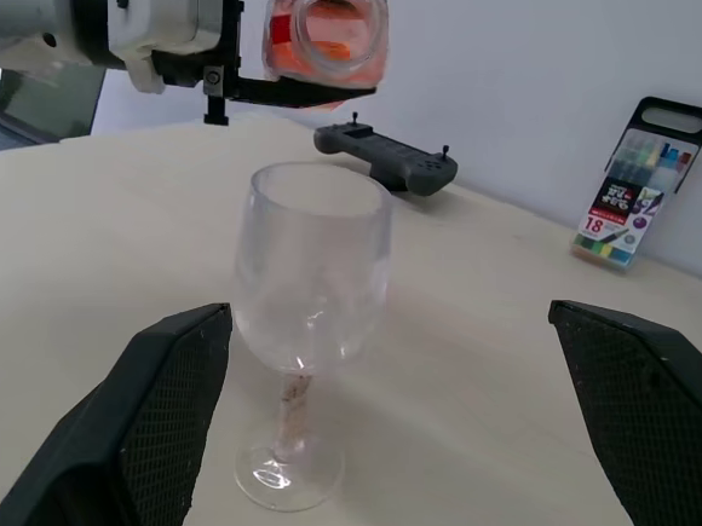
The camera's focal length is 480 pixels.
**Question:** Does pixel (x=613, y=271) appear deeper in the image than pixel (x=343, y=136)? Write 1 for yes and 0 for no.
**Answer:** 0

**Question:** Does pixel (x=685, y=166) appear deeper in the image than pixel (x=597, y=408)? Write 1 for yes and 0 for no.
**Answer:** 1

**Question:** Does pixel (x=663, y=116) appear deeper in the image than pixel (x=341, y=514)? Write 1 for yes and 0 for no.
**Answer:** 1

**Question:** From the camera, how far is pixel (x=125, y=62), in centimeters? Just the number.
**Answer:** 23.8

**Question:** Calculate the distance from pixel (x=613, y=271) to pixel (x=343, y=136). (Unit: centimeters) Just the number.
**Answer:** 39.5

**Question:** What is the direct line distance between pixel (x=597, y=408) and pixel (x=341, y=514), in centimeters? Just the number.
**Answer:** 20.4

